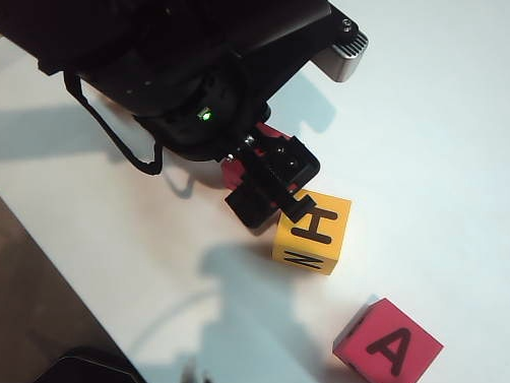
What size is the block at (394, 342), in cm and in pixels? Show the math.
True span ≈ 5.2 cm
Edges: (365, 377), (413, 321)
Span in the image = √((413 - 365)² + (377 - 321)²) = 74 px
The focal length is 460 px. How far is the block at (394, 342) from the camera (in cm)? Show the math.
Depth = focal length · true span / span in the image = 460 · 5.2 / 74 = 32.3 cm
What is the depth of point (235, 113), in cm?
25.5
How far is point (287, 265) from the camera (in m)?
0.394
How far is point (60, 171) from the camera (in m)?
0.432
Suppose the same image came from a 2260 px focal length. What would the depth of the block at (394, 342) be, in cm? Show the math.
Depth = focal length · true span / span in the image = 2260 · 5.2 / 74 = 158.8 cm
